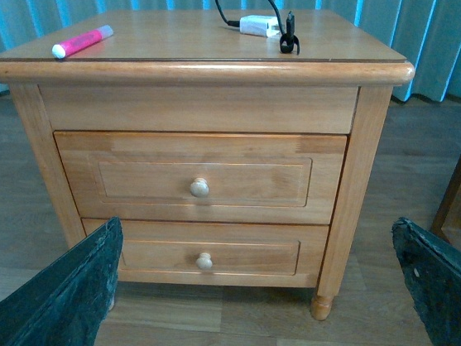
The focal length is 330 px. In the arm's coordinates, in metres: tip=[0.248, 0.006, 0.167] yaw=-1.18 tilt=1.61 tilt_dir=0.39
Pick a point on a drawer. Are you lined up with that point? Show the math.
Drawer: pixel (126, 183)
Where the gripper would land if lowered vertically: below the image
Offset right in the image ≈ -0.157 m
Offset up in the image ≈ 0.320 m
Image right, in the arm's axes = (cos(yaw), sin(yaw)) = (cos(-1.18), sin(-1.18)) = (0.381, -0.925)
Image up, in the arm's axes = (-sin(yaw), cos(yaw)) = (0.925, 0.381)
Move = offset right * image right + offset up * image up = -0.157 * (0.381, -0.925) + 0.320 * (0.925, 0.381) = (0.236, 0.267) m
Goal = tip + move = (0.248, 0.006) + (0.236, 0.267) = (0.484, 0.273) m
Distance to move = sqrt(0.236^2 + 0.267^2) = 0.356 m
Lined up (within 0.02 m)? 0.356 >= 0.02, so no
